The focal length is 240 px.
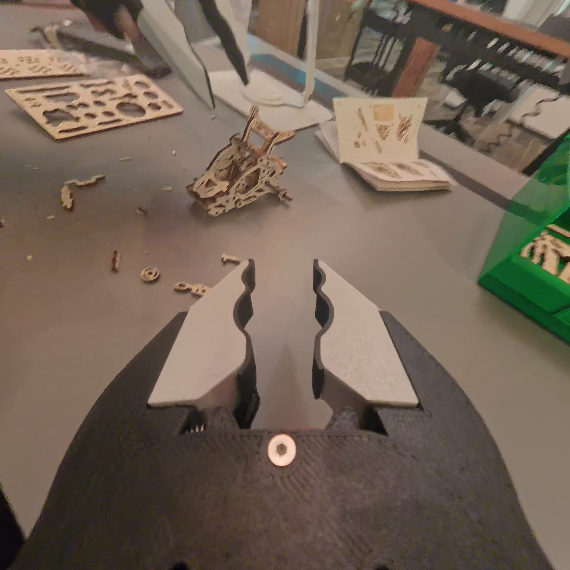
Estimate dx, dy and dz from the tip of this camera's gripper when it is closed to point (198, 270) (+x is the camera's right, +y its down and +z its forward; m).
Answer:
(-0.075, 0.002, 0.052)

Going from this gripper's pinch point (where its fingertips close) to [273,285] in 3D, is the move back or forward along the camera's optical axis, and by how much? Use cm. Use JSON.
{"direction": "forward", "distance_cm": 5.8}

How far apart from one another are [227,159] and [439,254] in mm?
258

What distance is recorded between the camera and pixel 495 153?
2.467 meters

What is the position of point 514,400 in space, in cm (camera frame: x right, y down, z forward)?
(18.4, 9.2, 19.1)

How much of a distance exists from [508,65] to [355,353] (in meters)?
1.766

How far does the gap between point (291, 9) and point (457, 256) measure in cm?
358.2

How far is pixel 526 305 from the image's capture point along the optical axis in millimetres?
236

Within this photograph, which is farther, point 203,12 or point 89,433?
point 203,12

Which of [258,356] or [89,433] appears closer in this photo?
[89,433]

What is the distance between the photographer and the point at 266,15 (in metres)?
2.633

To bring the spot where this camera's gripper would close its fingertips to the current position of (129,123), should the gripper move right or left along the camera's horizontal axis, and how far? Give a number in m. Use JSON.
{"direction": "left", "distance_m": 0.197}

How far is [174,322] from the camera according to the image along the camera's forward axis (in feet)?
0.284

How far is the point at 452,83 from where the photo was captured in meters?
1.870

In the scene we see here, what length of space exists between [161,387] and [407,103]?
1.633ft

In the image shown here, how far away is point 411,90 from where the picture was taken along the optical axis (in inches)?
83.75

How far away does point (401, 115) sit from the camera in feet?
1.259

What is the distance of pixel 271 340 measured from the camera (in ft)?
0.596

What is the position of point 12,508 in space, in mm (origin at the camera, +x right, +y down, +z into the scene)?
(-128, 105, 112)

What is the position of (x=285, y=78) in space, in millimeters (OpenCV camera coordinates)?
(1, -457, 529)

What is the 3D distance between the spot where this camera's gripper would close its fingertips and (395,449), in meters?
0.116

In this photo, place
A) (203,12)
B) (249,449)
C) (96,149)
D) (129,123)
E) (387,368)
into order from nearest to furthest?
(249,449)
(387,368)
(203,12)
(96,149)
(129,123)

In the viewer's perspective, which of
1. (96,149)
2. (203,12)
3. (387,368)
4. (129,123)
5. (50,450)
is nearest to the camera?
(387,368)

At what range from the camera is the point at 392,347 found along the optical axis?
0.256 ft

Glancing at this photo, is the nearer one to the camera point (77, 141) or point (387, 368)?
point (387, 368)

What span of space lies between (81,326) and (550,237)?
533 millimetres

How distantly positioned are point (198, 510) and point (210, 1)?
0.996 feet
